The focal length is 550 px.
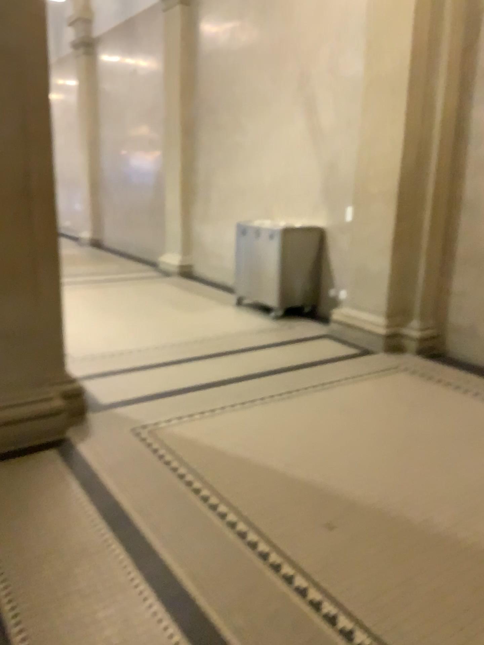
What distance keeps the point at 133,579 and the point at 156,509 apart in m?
0.45

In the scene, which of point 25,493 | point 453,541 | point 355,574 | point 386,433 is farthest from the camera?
point 386,433

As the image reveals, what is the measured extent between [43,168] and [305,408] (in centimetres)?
219

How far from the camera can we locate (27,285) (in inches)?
121

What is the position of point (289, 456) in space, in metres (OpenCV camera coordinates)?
(0.27, 0.77, 2.97)

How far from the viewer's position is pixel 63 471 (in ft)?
9.17

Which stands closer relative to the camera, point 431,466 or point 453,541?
point 453,541

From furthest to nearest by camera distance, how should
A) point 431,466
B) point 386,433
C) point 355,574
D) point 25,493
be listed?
point 386,433 > point 431,466 > point 25,493 > point 355,574

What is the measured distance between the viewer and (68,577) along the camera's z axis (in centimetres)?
206

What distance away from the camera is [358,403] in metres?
3.71

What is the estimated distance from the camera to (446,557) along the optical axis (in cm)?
219

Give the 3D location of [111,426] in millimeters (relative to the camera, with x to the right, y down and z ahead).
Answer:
(-790, 671, 3311)

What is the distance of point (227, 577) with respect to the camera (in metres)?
2.06

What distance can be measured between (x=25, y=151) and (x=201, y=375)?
2012 millimetres

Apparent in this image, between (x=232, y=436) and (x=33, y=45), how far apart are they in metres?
2.44

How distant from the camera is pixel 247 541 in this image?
226 cm

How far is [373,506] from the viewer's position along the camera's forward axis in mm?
2520

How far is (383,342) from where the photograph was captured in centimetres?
488

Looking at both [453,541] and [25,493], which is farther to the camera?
[25,493]

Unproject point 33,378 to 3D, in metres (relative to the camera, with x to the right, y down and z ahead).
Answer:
(-1.20, 0.36, 3.15)

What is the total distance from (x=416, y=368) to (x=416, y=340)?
431 millimetres

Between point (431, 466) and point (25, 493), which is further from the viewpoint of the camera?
point (431, 466)

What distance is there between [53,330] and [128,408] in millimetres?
744
